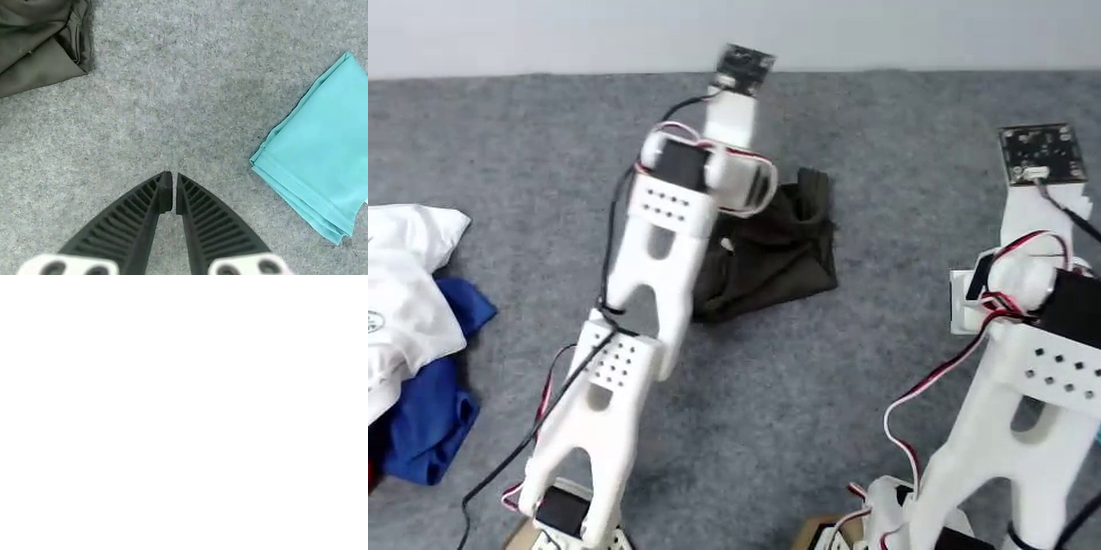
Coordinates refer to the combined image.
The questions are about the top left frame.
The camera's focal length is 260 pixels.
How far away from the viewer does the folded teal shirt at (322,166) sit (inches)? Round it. About 11 in from the camera.
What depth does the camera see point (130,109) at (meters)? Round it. It's about 0.28 m away.
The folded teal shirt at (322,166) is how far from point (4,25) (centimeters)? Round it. My estimate is 35 cm.
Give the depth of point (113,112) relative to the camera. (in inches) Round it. Roughly 11 in.
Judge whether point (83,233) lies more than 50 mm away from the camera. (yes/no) yes
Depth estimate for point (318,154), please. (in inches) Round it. Around 11 in.
